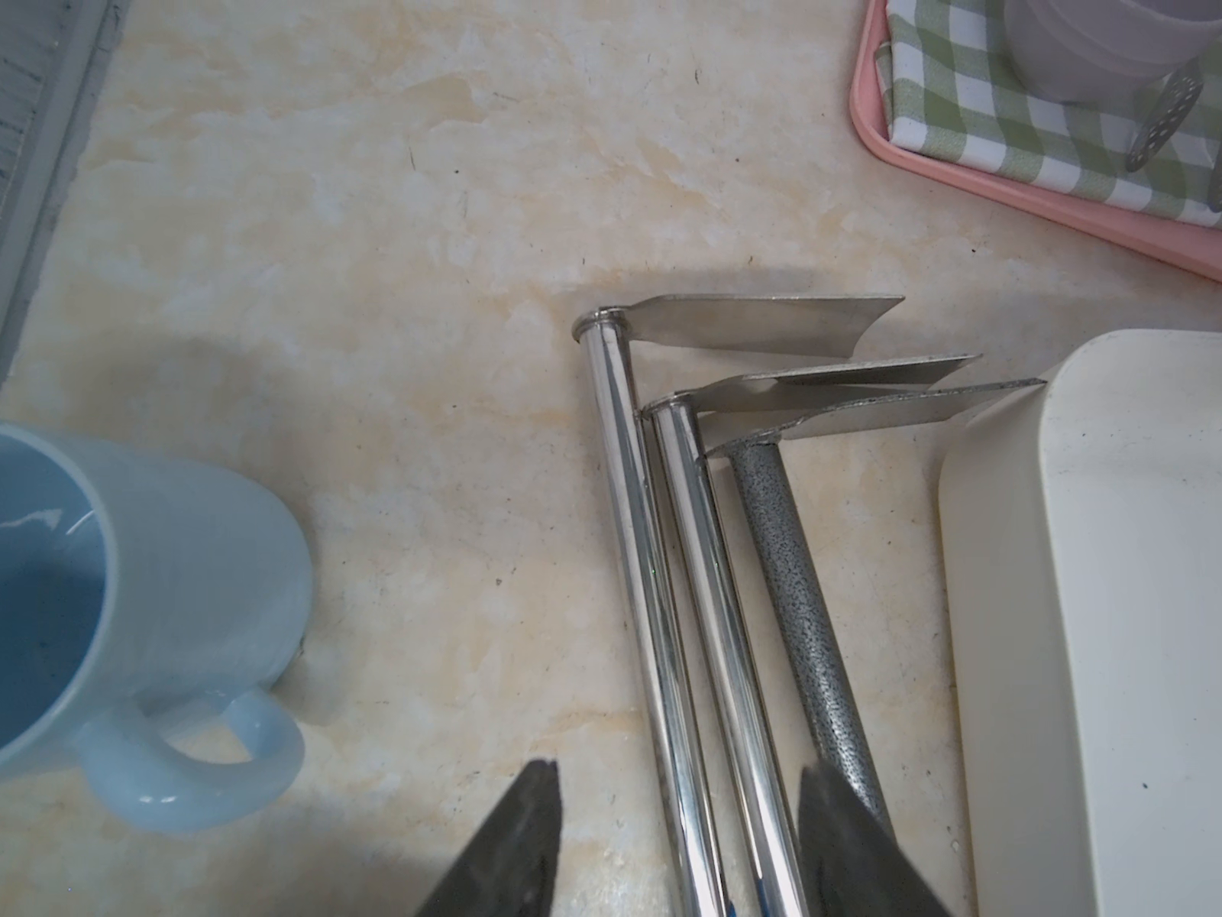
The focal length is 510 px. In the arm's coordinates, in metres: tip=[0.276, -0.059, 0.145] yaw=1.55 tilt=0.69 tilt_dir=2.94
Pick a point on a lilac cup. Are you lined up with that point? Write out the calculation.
Lilac cup: at (1104, 48)
Spot straight below the gripper: (614, 665)
Gap right in the picture ≈ 0.235 m
Gap up in the picture ≈ 0.276 m
Picture right, in the arm's axes = (cos(yaw), sin(yaw)) = (cos(1.55), sin(1.55)) = (0.021, 1.000)
Picture up, in the arm's axes = (-sin(yaw), cos(yaw)) = (-1.000, 0.021)
Move = gap right · picture right + gap up · picture up = 0.235 · (0.021, 1.000) + 0.276 · (-1.000, 0.021) = (-0.271, 0.241) m
Goal = tip + move = (0.276, -0.059) + (-0.271, 0.241) = (0.005, 0.182) m
Length of the move = √((-0.271)² + 0.241²) = 0.363 m
Lined up (within 0.02 m)? 0.363 ≥ 0.02, so no
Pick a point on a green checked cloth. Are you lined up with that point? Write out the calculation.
Green checked cloth: at (969, 104)
Spot straight below the gripper: (614, 665)
Gap right in the picture ≈ 0.192 m
Gap up in the picture ≈ 0.278 m
Picture right, in the arm's axes = (cos(yaw), sin(yaw)) = (cos(1.55), sin(1.55)) = (0.021, 1.000)
Picture up, in the arm's axes = (-sin(yaw), cos(yaw)) = (-1.000, 0.021)
Move = gap right · picture right + gap up · picture up = 0.192 · (0.021, 1.000) + 0.278 · (-1.000, 0.021) = (-0.274, 0.198) m
Goal = tip + move = (0.276, -0.059) + (-0.274, 0.198) = (0.002, 0.139) m
Length of the move = √((-0.274)² + 0.198²) = 0.338 m
Lined up (within 0.02 m)? 0.338 ≥ 0.02, so no
